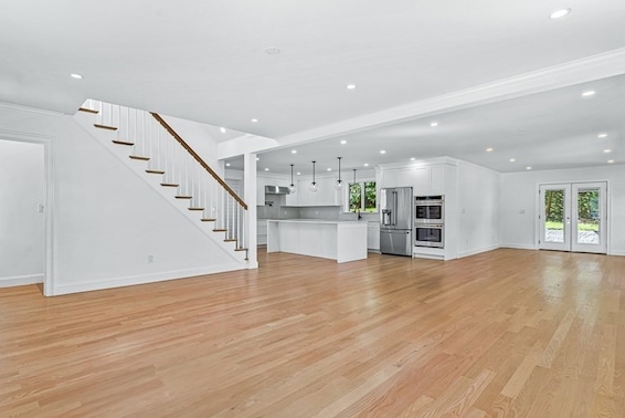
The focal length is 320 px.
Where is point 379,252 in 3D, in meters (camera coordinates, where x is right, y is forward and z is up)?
(1.97, 9.56, -1.29)

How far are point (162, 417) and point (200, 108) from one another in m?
3.67

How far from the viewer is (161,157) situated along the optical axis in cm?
618

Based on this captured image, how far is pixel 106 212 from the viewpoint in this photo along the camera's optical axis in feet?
16.4

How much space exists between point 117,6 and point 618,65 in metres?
4.06

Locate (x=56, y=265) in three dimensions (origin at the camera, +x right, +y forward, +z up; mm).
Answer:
(-3665, 4535, -817)

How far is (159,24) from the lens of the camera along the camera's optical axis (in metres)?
2.41

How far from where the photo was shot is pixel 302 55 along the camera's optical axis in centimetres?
294

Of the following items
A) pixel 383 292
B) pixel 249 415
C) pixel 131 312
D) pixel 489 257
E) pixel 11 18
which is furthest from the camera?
pixel 489 257

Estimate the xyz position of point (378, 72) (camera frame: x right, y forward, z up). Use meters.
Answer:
(0.66, 3.28, 1.37)

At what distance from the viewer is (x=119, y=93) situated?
378cm

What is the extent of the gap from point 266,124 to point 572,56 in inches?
150

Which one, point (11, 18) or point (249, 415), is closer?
point (249, 415)

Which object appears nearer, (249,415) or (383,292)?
(249,415)

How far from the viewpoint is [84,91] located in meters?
3.74

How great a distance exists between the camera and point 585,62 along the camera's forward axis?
301cm

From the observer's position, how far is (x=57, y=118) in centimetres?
462

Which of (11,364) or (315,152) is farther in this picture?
(315,152)

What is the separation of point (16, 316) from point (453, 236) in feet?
28.2

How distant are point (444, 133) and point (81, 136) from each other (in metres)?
5.89

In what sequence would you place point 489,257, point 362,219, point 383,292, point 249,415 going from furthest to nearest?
point 362,219, point 489,257, point 383,292, point 249,415

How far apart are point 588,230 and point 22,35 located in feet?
42.3

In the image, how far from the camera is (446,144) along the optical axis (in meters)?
6.68
